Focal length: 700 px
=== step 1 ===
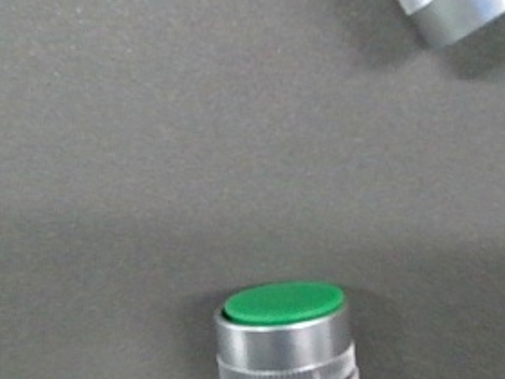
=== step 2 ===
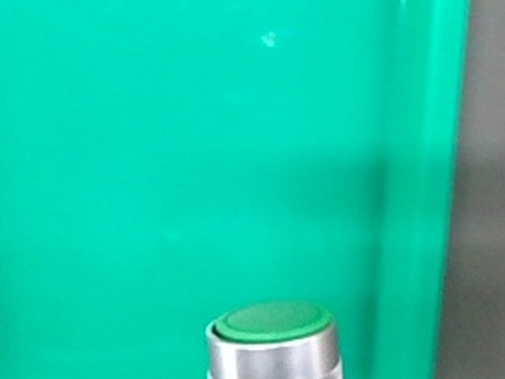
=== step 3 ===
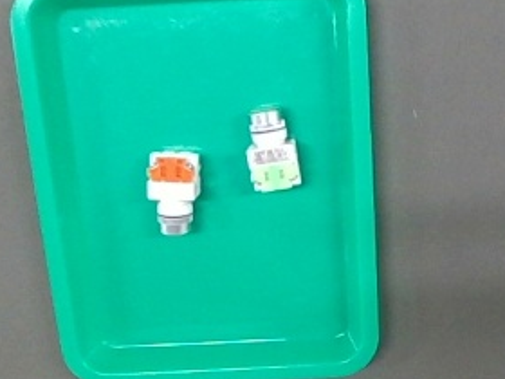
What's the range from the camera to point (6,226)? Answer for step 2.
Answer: The camera is 358 mm from point (6,226).
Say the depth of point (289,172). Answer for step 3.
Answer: Approximately 542 mm.
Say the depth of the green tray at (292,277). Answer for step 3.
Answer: I'd estimate 588 mm.
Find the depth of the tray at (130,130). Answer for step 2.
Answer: 343 mm, roughly.
